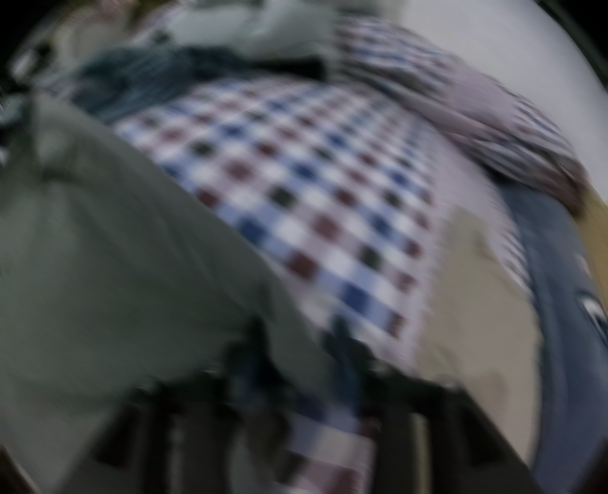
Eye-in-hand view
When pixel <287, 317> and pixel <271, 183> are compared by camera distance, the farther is pixel <271, 183>.
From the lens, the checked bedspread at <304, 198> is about 8.5 inches away.
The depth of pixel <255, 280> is 5.4 inches.
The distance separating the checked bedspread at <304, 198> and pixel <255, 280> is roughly 4.3 inches.
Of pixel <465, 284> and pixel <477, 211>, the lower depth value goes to pixel <465, 284>.
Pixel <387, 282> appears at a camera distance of 7.9 inches.
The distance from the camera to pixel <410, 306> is 7.8 inches.
